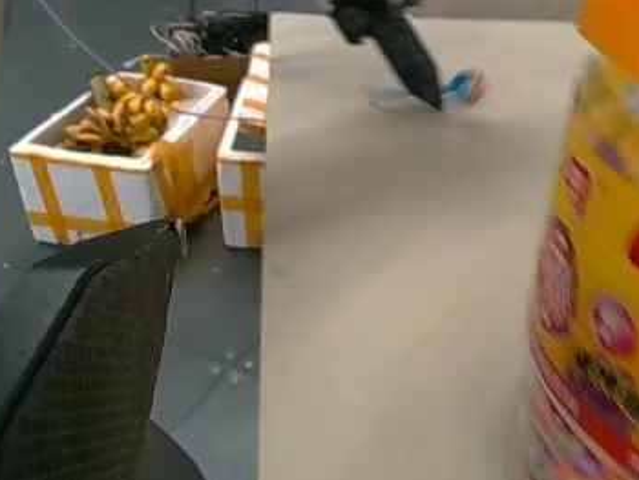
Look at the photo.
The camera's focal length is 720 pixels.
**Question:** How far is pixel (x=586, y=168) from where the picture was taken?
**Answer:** It's roughly 6.8 in from the lens.

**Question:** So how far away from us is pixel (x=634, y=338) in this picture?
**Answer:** 6.7 in from the camera.

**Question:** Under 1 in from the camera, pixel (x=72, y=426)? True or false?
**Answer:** false

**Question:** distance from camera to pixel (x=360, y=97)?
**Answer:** About 22.6 in.

